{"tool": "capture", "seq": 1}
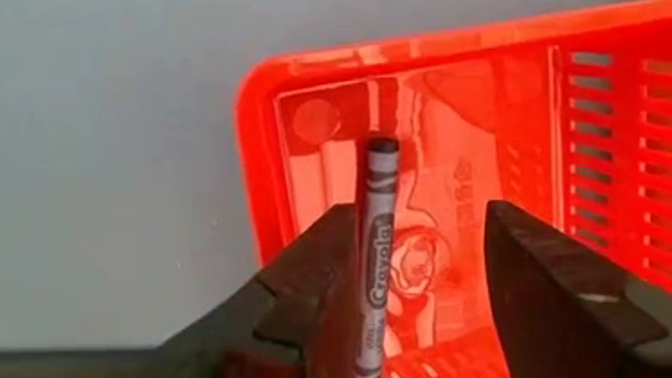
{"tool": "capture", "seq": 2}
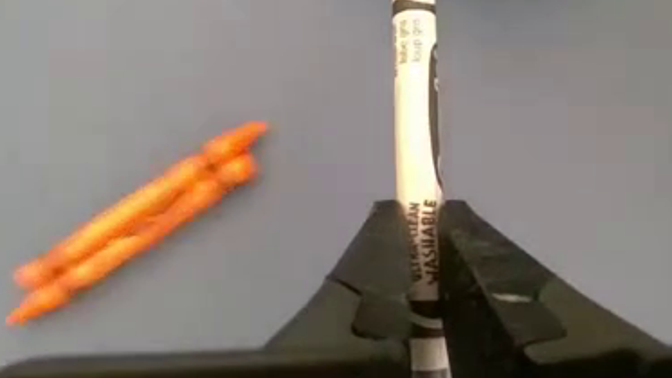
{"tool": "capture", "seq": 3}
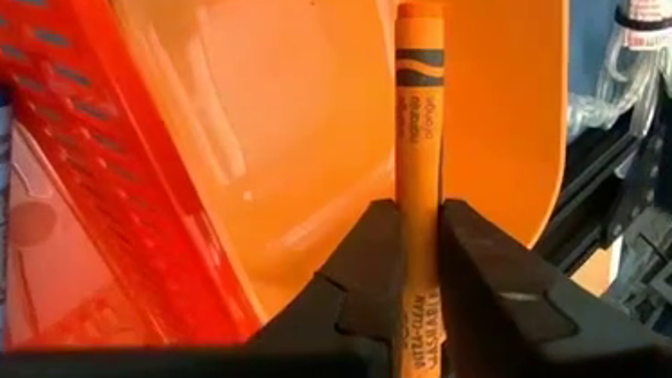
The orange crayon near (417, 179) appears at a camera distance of 98 mm.
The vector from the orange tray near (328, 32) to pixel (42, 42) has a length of 95 mm.
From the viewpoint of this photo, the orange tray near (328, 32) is 175 mm away.
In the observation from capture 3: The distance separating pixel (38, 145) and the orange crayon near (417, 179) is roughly 89 mm.
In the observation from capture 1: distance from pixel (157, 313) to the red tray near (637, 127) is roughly 139 mm
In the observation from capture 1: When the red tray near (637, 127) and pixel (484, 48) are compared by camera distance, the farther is the red tray near (637, 127).
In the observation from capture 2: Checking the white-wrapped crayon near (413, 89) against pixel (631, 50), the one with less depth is the white-wrapped crayon near (413, 89).
